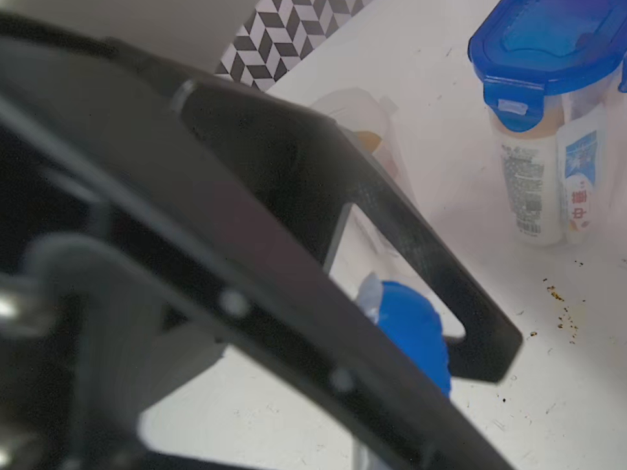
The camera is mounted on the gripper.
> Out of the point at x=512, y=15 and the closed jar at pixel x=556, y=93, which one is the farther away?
the point at x=512, y=15
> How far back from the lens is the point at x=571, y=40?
8.4 inches
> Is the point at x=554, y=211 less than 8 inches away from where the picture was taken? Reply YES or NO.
NO
